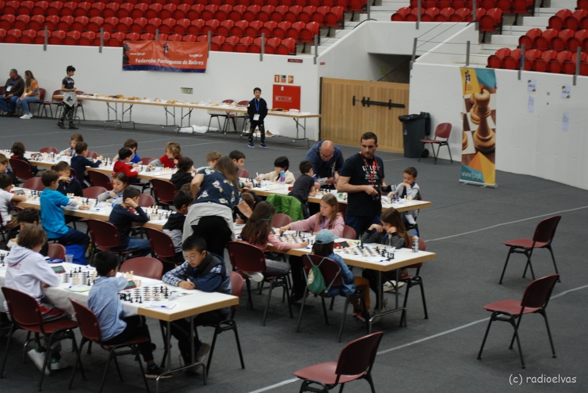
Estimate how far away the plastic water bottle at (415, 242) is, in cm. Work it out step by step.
Endpoints: (416, 231), (414, 252)
Actual size ≈ 20.5 cm
Apparent size = √((416 − 414)² + (252 − 231)²) = 21 px
Focal length ≈ 790 px
Depth = focal length × actual size ÷ apparent size = 790 × 20.5 ÷ 21 = 771.2 cm
